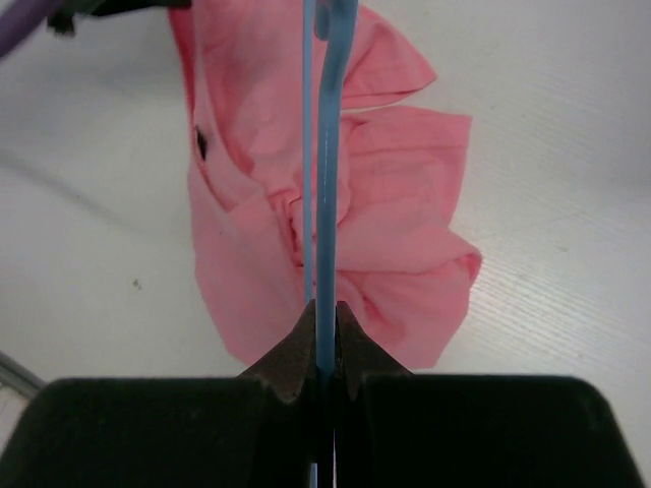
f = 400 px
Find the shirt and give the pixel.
(x=402, y=204)

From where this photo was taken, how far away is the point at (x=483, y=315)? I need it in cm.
about 28.7 cm

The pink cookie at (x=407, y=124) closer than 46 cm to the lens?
not in view

